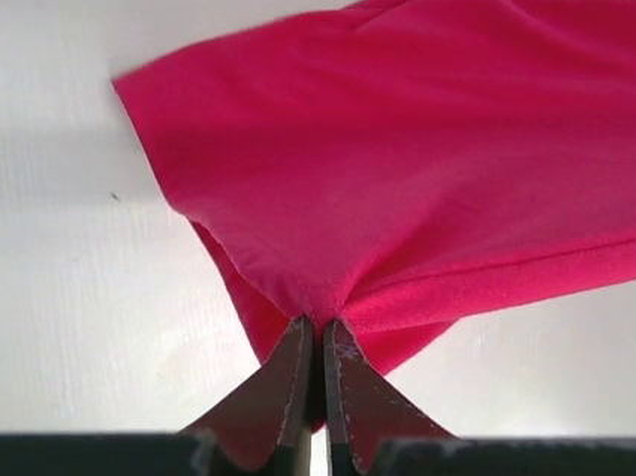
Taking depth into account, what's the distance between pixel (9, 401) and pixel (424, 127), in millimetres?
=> 340 millimetres
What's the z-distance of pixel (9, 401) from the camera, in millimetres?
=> 399 millimetres
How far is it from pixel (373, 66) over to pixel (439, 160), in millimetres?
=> 77 millimetres
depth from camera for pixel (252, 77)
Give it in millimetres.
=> 387 millimetres
